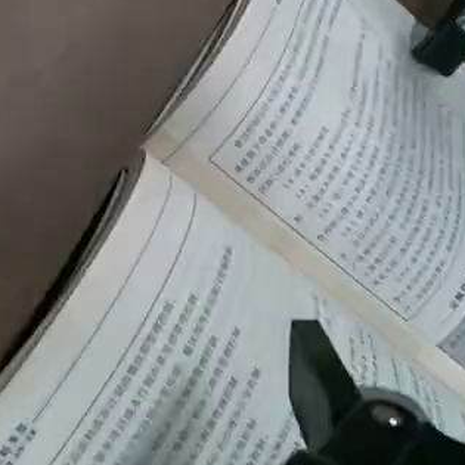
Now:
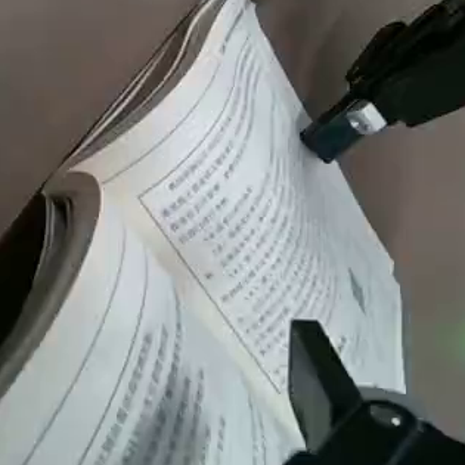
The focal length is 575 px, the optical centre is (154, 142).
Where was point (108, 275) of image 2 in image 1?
[163, 238]
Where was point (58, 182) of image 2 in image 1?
[130, 161]
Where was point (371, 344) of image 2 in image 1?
out of view
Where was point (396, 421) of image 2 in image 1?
on the gripper
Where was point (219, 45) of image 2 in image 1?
out of view
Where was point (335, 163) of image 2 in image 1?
out of view
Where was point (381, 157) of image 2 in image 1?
out of view
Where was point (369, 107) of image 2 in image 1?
out of view
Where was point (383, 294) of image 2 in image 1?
out of view
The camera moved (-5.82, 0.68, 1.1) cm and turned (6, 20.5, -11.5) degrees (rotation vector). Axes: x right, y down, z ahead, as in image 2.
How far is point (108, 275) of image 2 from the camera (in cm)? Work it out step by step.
Match in image 1: (163, 238)
Lens distortion: small
Corrected for the turn = (163, 238) rotated by (-6, -20.5, 11.5) degrees = (-80, 288)
Parallax in x = -80 - 108 = -188 px
Pixels from centre = -80 - 154 = -234 px
Depth = (focal length · move right - pixels from centre · move ahead) / parallax = (575 · (-5.82) - (-234) · 1.1) / (-188) = (-3346.5 - (-257.4)) / (-188) = -3089.1 / (-188) = 16.4 cm
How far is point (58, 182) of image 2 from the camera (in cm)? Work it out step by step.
Match in image 1: (130, 161)
Lens distortion: small
Corrected for the turn = (130, 161) rotated by (-6, -20.5, 11.5) degrees = (-99, 198)
Parallax in x = -99 - 58 = -157 px
Pixels from centre = -99 - 154 = -253 px
Depth = (focal length · move right - pixels from centre · move ahead) / parallax = (575 · (-5.82) - (-253) · 1.1) / (-157) = (-3346.5 - (-278.3)) / (-157) = -3068.2 / (-157) = 19.5 cm
